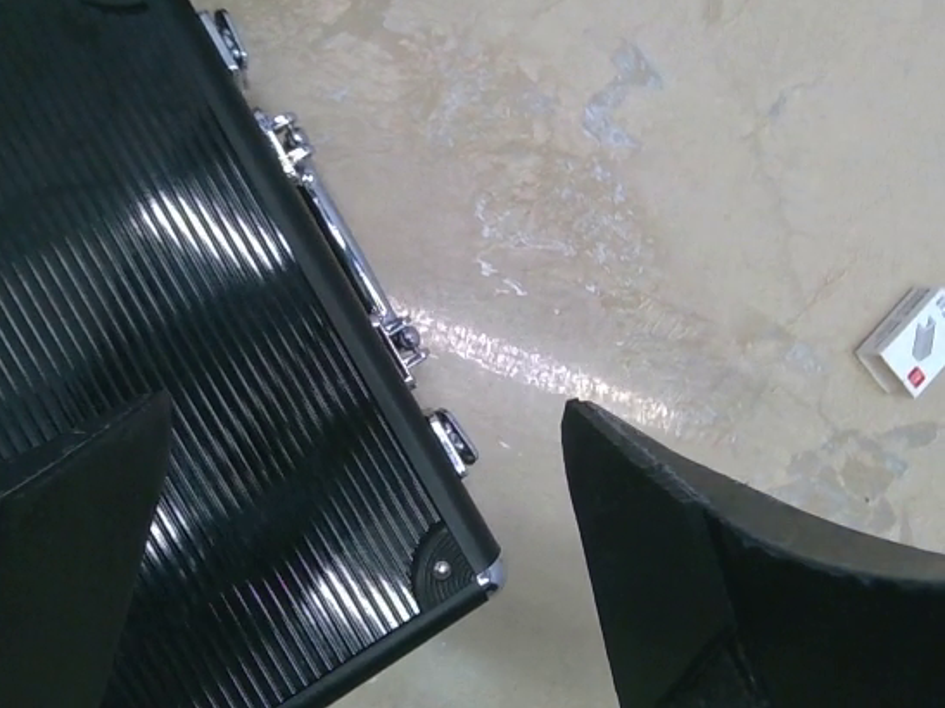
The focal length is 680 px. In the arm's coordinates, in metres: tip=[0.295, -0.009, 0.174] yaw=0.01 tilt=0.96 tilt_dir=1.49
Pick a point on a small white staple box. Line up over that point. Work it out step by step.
Small white staple box: pixel (900, 353)
Spot straight below the gripper: (341, 398)
Offset right in the image: about 0.284 m
Offset up in the image: about 0.020 m
Image right, in the arm's axes = (cos(yaw), sin(yaw)) = (cos(0.01), sin(0.01)) = (1.000, 0.010)
Image up, in the arm's axes = (-sin(yaw), cos(yaw)) = (-0.010, 1.000)
Move = offset right * image right + offset up * image up = 0.284 * (1.000, 0.010) + 0.020 * (-0.010, 1.000) = (0.284, 0.023) m
New position = tip + move = (0.295, -0.009) + (0.284, 0.023) = (0.579, 0.014) m
Length of the move = sqrt(0.284^2 + 0.023^2) = 0.285 m
Lined up to begin with (within 0.02 m)? 0.285 >= 0.02, so no
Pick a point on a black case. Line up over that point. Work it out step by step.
Black case: pixel (78, 235)
Spot straight below the gripper: (341, 398)
Offset right in the image: about -0.094 m
Offset up in the image: about 0.057 m
Image right, in the arm's axes = (cos(yaw), sin(yaw)) = (cos(0.01), sin(0.01)) = (1.000, 0.010)
Image up, in the arm's axes = (-sin(yaw), cos(yaw)) = (-0.010, 1.000)
Move = offset right * image right + offset up * image up = -0.094 * (1.000, 0.010) + 0.057 * (-0.010, 1.000) = (-0.095, 0.056) m
New position = tip + move = (0.295, -0.009) + (-0.095, 0.056) = (0.200, 0.047) m
Length of the move = sqrt((-0.095)^2 + 0.056^2) = 0.110 m
Lined up to begin with (within 0.02 m)? 0.110 >= 0.02, so no
